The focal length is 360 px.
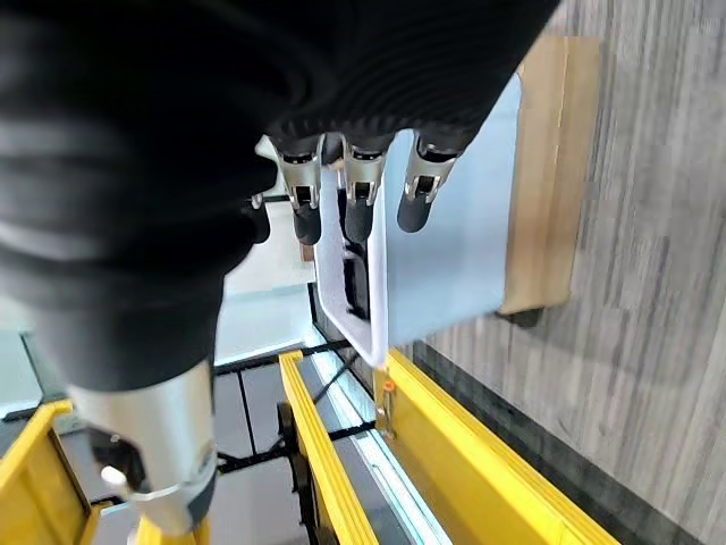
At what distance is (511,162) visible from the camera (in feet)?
1.647

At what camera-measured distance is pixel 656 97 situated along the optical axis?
1.475 feet

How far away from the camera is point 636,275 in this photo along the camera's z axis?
0.526 metres

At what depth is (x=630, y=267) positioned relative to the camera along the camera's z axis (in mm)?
532

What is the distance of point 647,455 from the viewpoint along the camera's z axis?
1.857 ft

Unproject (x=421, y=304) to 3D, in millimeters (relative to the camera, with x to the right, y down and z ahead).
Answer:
(111, 22, 526)

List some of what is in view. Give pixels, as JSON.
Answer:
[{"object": "box", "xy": [454, 261]}]

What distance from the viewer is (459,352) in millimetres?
1009

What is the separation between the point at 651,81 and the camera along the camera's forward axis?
45.1 centimetres

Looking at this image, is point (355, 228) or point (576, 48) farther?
point (576, 48)

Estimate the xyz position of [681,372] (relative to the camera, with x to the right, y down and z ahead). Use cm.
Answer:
(46.8, 11.6, 49.8)

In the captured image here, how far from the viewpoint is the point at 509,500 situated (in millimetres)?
642

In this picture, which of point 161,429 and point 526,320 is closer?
point 161,429

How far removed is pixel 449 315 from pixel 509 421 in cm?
48.4

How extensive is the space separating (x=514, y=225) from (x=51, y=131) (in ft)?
1.911

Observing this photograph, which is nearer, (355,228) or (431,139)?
(431,139)

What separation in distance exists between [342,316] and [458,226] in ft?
1.018
